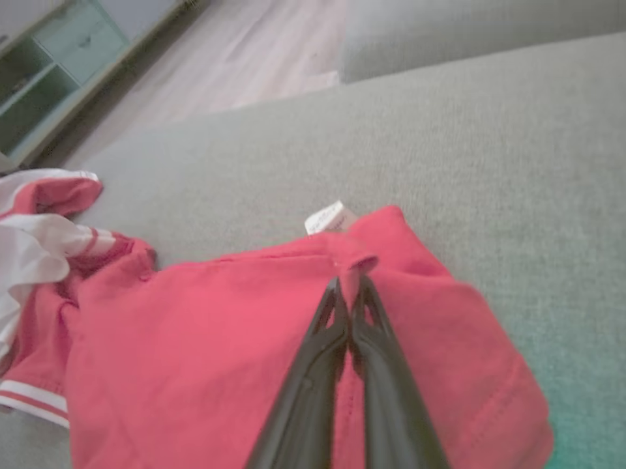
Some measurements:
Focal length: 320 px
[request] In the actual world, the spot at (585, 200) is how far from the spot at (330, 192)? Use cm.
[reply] 13.5cm
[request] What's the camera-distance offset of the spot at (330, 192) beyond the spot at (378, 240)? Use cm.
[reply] 6.7cm
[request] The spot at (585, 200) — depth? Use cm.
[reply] 13.3cm
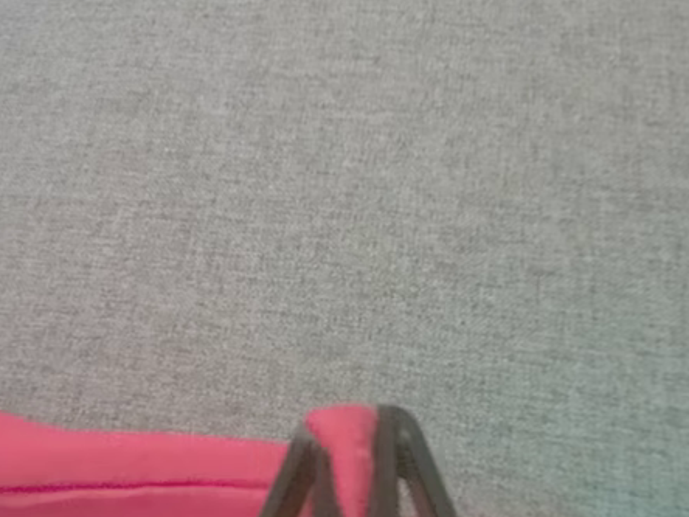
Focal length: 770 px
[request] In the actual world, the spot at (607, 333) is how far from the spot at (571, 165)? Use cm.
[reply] 4.3cm
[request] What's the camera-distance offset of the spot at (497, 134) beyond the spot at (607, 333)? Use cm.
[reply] 3.2cm
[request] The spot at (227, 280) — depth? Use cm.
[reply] 16.9cm
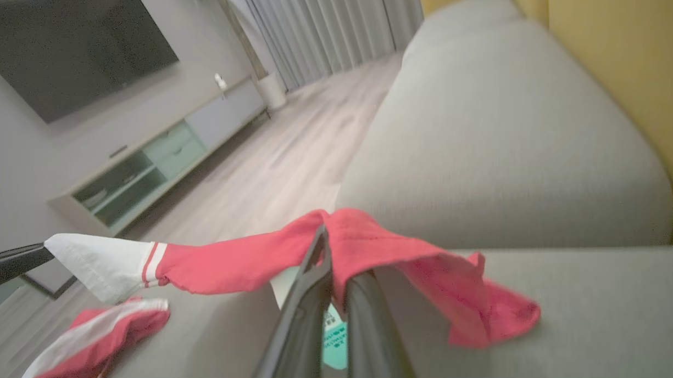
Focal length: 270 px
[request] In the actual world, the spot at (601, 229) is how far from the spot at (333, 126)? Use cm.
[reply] 183.7cm
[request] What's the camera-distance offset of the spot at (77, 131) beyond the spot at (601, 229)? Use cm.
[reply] 149.4cm
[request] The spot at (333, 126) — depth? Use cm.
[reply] 209.2cm
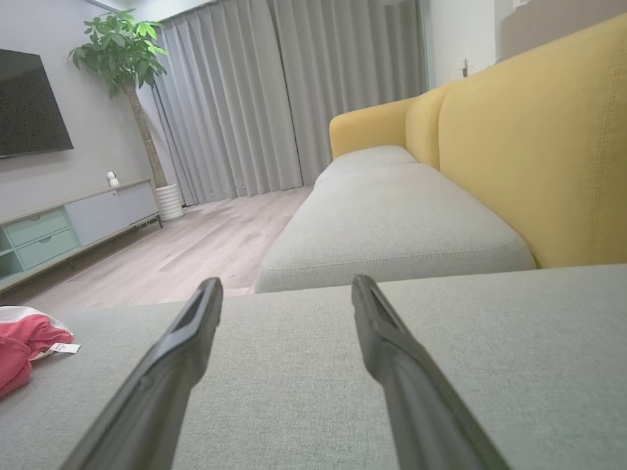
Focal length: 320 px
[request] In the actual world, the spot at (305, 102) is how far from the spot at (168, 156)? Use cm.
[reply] 182.3cm
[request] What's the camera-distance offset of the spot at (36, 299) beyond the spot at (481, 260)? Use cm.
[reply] 116.1cm
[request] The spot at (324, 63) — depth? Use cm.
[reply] 360.3cm
